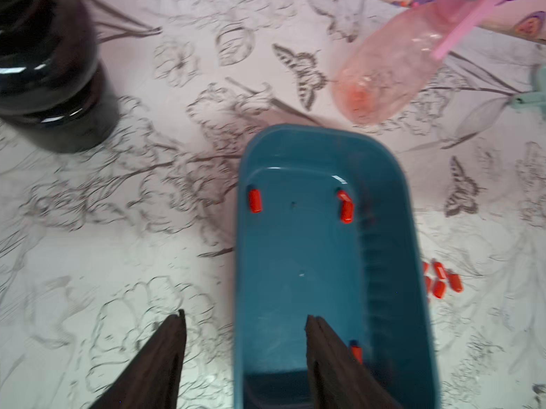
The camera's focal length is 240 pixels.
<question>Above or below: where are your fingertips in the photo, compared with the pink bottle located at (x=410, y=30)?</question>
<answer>below</answer>
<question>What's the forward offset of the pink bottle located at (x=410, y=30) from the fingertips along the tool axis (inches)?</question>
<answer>approx. 7.4 inches</answer>
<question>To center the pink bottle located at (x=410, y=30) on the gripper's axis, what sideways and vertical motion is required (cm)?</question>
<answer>right 14.7 centimeters; up 11.7 centimeters</answer>
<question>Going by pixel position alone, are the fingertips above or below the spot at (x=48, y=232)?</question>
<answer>below</answer>
